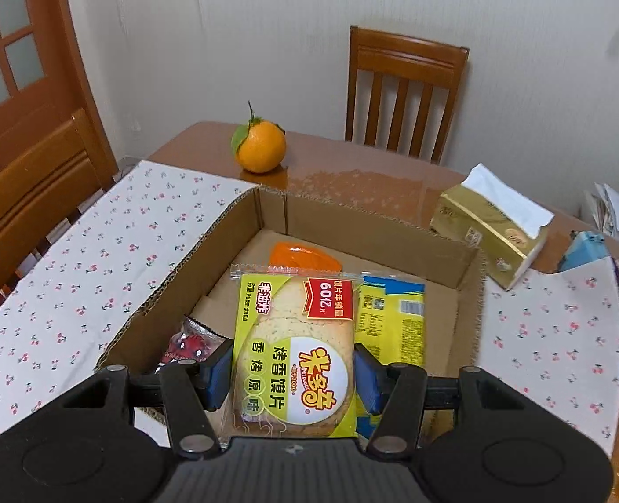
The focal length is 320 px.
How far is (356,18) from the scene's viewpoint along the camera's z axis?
89.6 centimetres

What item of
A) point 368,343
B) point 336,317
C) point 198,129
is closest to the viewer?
point 336,317

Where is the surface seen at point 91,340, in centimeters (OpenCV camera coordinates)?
(-23.7, 9.5, 29.1)

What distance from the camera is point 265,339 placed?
134 mm

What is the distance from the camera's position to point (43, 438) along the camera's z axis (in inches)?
1.61

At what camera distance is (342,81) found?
1.086m

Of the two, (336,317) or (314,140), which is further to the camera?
(314,140)

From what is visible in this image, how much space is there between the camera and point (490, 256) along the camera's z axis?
1.118ft

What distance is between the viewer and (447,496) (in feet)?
0.125

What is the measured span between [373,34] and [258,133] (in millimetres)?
729

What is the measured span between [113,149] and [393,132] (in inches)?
70.59

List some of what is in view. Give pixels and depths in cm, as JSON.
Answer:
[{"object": "toasted-bun-slice packet", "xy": [295, 345], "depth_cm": 13.3}]

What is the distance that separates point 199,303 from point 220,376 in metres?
0.215

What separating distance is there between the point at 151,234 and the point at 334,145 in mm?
336

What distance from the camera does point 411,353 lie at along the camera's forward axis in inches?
10.19

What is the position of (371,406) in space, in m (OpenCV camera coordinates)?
(0.021, 0.051, 0.099)

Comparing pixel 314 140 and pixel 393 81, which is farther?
pixel 393 81

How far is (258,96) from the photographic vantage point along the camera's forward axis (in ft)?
4.124
